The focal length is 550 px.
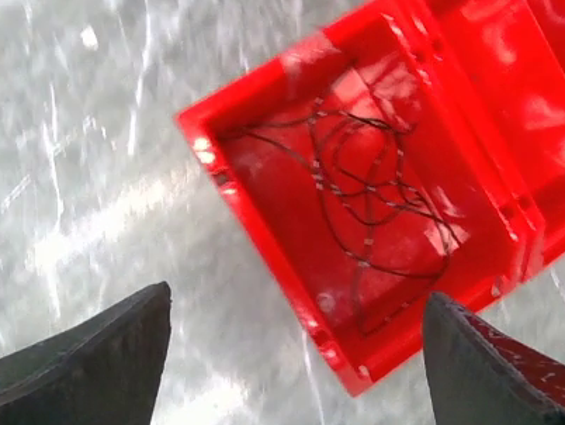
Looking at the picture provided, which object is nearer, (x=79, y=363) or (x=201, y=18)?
(x=79, y=363)

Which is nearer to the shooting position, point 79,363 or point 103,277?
point 79,363

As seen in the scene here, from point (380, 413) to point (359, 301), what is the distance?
7.6 cm

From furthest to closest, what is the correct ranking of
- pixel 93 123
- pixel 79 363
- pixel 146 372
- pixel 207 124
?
pixel 93 123
pixel 207 124
pixel 146 372
pixel 79 363

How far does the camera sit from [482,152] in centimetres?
26.5

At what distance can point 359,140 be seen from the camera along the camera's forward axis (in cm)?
32.9

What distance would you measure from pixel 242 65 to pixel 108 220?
0.394 ft

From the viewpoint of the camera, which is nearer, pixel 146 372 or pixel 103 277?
pixel 146 372

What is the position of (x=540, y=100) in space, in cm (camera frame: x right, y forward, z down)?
(16.5, 34.2, -7.1)

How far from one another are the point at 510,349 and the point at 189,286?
0.26 m

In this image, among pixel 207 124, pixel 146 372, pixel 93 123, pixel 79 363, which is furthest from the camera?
pixel 93 123

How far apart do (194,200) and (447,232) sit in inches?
6.10

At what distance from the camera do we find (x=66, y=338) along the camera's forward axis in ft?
0.34

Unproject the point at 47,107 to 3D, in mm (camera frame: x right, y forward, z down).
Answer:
(-133, 323, -59)

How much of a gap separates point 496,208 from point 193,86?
185mm

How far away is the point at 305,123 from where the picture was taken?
1.071 feet

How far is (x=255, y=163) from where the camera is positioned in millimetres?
325

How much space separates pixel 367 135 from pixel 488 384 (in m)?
0.25

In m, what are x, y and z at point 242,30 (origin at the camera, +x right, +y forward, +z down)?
(-0.023, 0.333, -0.108)

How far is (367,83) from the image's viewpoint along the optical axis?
32.6 centimetres

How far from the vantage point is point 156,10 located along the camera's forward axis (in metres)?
0.33

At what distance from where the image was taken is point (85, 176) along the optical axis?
326mm

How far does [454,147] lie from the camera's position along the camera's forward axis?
0.882 ft
